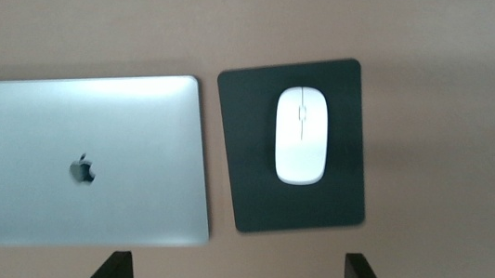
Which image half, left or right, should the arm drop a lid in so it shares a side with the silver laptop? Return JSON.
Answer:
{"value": "left"}
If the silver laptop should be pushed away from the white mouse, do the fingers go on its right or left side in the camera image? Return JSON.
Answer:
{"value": "right"}
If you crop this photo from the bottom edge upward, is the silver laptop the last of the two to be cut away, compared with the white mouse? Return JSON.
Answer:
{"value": "no"}
